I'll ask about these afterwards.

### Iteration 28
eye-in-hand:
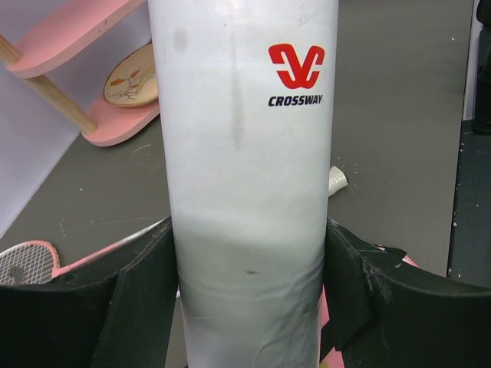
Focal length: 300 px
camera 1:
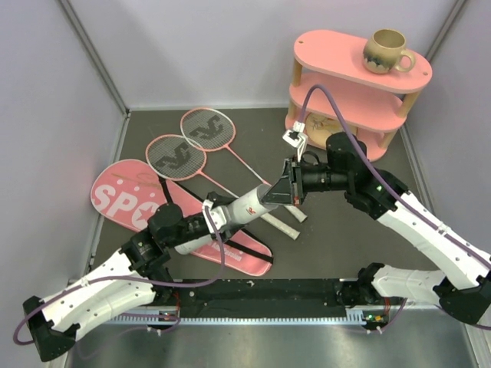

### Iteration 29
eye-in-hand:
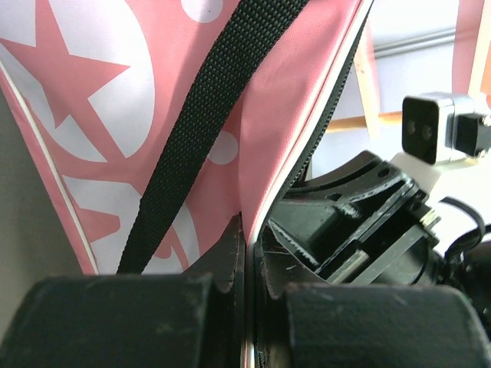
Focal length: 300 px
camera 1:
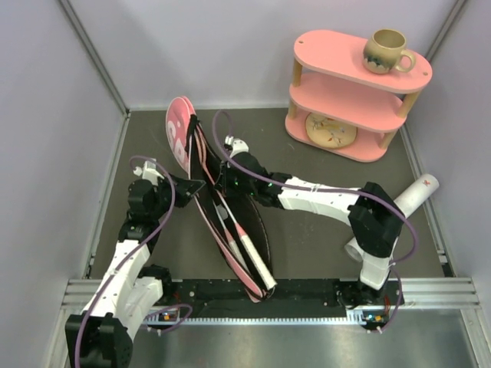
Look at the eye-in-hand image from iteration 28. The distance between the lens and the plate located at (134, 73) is sixty-four centimetres.
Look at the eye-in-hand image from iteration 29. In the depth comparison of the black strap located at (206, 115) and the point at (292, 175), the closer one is the point at (292, 175).
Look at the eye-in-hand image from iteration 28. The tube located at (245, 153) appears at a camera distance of nine centimetres.
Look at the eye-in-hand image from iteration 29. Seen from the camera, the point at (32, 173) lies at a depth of twenty-three centimetres.
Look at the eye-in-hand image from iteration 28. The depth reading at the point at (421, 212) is thirty-five centimetres.
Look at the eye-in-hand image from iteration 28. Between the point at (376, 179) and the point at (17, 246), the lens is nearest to the point at (376, 179).
